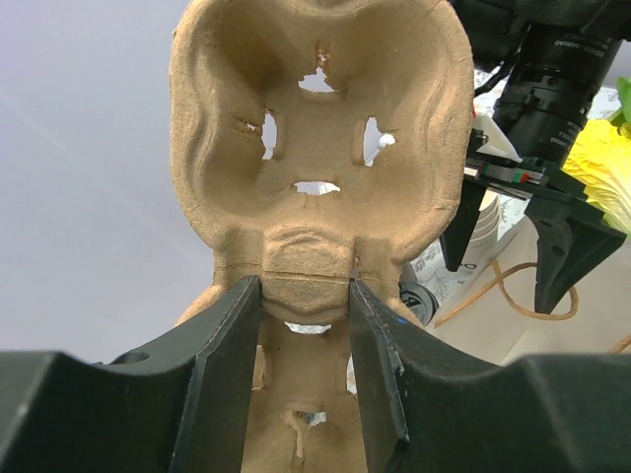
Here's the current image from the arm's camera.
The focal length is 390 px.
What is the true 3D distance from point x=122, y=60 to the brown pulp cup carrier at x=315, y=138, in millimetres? Straight line: 488 mm.
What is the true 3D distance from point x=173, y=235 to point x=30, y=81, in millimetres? Straight line: 308 mm.
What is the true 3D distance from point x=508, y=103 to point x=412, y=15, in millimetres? Straight line: 173 mm.
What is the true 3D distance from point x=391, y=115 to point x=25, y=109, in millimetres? Straight line: 546 mm.
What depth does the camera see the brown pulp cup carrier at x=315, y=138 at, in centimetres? Depth: 17.6 cm.
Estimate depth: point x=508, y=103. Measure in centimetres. I'd say 26.4 cm.
